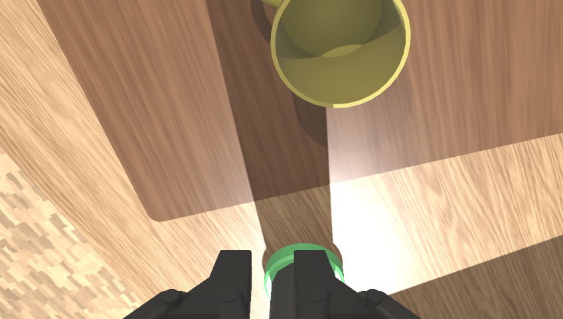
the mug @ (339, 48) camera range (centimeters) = 41.6
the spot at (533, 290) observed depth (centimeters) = 55.4
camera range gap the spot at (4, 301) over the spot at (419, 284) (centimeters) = 89.7
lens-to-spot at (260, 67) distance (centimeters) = 43.2
